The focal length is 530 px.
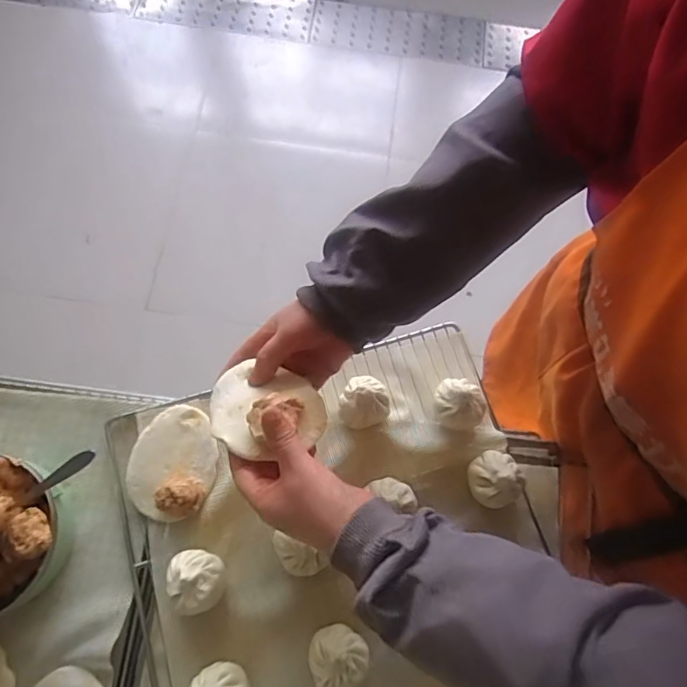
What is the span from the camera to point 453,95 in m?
1.73

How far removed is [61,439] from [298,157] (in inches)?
54.35

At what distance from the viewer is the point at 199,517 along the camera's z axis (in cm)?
52.0

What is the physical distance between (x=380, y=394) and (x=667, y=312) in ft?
0.99

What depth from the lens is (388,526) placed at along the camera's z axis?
36.4 cm

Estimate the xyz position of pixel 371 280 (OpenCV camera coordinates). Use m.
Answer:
(0.023, -0.052, 0.432)

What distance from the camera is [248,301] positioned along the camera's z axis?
1733mm

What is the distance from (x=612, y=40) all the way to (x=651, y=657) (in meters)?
0.35

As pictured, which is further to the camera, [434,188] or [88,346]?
[88,346]

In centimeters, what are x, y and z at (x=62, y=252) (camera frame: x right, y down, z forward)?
(-82.3, -26.5, 155.0)

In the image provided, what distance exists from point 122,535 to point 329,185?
147.3 centimetres

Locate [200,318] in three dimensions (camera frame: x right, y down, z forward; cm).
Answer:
(-44.6, -7.9, 165.6)

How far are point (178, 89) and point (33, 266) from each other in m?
0.70

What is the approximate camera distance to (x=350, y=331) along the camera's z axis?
444 millimetres

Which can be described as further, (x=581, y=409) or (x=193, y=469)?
(x=193, y=469)

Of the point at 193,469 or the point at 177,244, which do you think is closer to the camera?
the point at 193,469

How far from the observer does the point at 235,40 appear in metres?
1.72

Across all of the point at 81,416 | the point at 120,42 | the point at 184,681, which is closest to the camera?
the point at 184,681

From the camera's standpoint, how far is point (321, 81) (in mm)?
1742

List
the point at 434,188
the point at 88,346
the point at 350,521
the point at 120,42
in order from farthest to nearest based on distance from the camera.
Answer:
the point at 120,42 → the point at 88,346 → the point at 434,188 → the point at 350,521

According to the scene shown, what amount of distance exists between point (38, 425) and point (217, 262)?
1.21 meters

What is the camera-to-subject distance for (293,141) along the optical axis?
1.72 meters

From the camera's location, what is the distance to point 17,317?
153.3cm
